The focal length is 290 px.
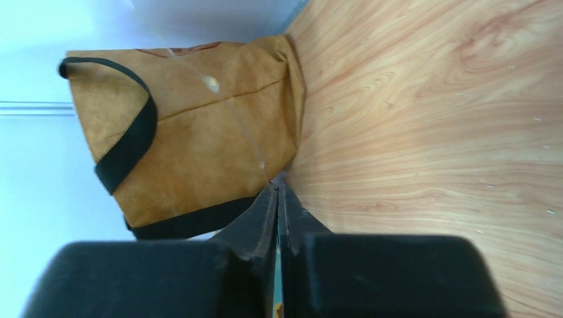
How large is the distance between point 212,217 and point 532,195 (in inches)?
12.22

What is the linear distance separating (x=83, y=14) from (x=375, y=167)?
1.453 feet

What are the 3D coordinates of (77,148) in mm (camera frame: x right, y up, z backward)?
(-542, 24, -760)

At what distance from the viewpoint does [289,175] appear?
1.478 ft

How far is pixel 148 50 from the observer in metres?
0.420

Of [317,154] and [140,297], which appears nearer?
[140,297]

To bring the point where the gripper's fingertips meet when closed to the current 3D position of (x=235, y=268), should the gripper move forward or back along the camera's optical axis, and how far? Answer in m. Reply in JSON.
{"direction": "back", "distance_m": 0.108}

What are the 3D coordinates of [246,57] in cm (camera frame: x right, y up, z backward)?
(-4.5, 14.0, -39.9)

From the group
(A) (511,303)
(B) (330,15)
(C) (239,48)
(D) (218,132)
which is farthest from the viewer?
(C) (239,48)

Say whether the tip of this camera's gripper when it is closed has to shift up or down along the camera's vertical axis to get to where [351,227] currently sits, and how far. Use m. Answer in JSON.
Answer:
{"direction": "down", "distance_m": 0.060}

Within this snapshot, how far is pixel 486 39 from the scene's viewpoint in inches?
7.05

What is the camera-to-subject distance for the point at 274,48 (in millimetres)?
411

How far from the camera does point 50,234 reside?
28.28 inches

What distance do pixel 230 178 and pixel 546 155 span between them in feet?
1.062

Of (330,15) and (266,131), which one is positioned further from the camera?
(266,131)

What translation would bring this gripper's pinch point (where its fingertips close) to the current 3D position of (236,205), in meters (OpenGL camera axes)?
(-0.051, -0.046, -0.229)

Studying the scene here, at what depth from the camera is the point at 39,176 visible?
72.2 cm

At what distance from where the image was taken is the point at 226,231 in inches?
3.40

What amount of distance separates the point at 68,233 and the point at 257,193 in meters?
0.617

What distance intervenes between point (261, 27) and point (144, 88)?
0.746 feet

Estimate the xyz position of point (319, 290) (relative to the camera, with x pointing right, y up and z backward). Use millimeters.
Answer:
(4, -14, -30)

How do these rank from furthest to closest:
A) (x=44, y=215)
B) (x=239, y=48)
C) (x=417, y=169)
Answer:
(x=44, y=215)
(x=239, y=48)
(x=417, y=169)

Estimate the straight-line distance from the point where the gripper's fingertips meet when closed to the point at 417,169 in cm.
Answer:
14.6

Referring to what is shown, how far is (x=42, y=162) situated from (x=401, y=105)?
86.6 cm

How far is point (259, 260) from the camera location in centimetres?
5.3

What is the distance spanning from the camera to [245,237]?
0.261 ft

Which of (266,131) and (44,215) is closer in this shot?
(266,131)
